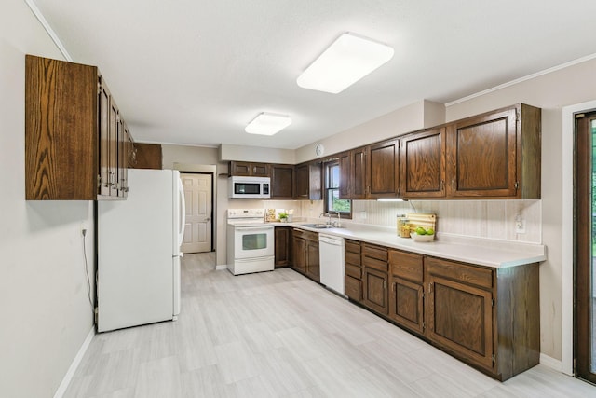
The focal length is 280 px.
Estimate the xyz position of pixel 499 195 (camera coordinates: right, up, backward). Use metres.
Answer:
(1.72, 0.03, -2.40)

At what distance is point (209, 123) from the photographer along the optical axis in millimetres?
4039

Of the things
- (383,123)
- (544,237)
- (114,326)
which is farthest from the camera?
(383,123)

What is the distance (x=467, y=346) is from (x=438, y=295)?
0.43m

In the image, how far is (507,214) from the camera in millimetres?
2629

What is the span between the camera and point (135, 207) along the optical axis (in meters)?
3.14

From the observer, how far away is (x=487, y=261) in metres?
2.17

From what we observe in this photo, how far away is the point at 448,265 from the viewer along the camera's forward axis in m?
2.47

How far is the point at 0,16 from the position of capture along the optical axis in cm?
128

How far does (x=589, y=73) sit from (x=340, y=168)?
290 centimetres

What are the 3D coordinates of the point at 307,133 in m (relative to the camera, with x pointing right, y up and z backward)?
(0.16, 1.10, -4.72)

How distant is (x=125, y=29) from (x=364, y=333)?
3280mm

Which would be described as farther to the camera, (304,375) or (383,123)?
(383,123)

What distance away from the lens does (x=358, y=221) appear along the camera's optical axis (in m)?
4.65

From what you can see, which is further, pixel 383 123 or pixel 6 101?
pixel 383 123

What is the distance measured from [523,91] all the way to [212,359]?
3.66 meters

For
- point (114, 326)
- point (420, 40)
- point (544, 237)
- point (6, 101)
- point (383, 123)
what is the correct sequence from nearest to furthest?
point (6, 101), point (420, 40), point (544, 237), point (114, 326), point (383, 123)

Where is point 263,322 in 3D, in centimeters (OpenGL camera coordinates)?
(-40, -141, -321)

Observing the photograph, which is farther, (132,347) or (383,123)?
(383,123)

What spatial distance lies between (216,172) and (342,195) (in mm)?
2659

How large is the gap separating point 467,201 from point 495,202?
0.87 feet

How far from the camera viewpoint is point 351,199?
455cm

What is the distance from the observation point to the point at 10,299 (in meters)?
1.37
